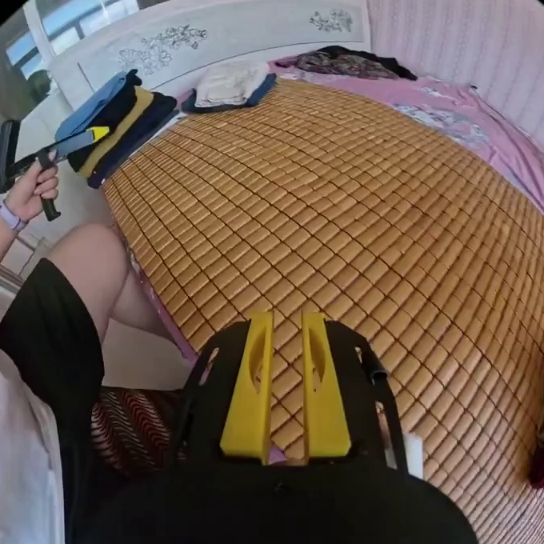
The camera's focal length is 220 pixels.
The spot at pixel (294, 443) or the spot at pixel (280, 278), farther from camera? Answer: the spot at pixel (280, 278)
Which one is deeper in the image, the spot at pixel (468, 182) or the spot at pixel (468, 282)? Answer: the spot at pixel (468, 182)
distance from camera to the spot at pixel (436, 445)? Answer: about 195 mm
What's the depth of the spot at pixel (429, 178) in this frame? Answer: about 441 mm
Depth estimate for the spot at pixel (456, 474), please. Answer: about 162 mm
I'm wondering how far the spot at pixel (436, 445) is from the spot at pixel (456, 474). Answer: about 72 mm
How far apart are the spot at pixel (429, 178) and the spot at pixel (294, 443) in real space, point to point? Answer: about 608 mm
